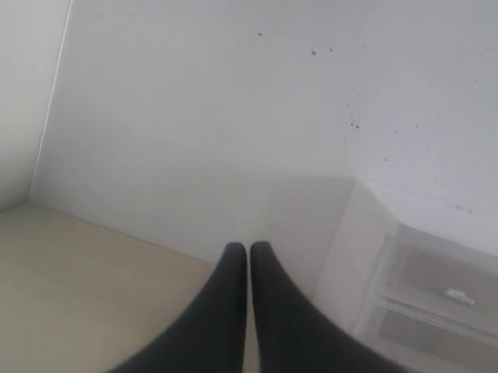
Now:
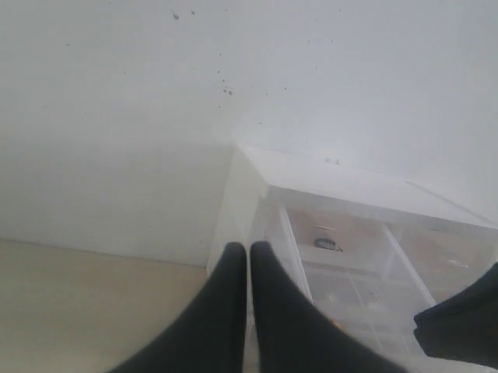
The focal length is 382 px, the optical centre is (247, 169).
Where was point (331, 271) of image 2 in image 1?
[457, 328]
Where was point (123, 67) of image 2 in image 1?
[259, 97]
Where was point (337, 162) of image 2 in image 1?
[468, 211]
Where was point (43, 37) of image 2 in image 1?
[196, 68]
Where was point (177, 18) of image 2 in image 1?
[314, 54]
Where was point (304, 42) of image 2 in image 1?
[443, 81]
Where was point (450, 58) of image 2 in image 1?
out of view
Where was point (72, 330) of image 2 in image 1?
hidden
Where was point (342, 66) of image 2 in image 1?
[485, 108]
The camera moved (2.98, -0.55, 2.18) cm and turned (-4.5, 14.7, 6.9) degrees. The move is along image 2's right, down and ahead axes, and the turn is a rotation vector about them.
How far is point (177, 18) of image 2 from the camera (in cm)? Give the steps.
Match in image 1: (314, 54)
Lens distortion: small
With the camera's turn undone = (314, 54) rotated by (4.5, -14.7, -6.9) degrees = (199, 20)
Shift in x = 199 - 177 = 22 px
Pixels from centre = 199 - 247 = -48 px
Depth = (focal length × move right - pixels from centre × move ahead) / shift = (382 × 2.98 - (-48) × 2.18) / 22 = (1138.36 - (-104.64)) / 22 = 1243 / 22 = 56.5 cm
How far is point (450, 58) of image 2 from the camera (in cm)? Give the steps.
Match in image 1: out of view, so can't triangulate
Depth ≈ 63.7 cm
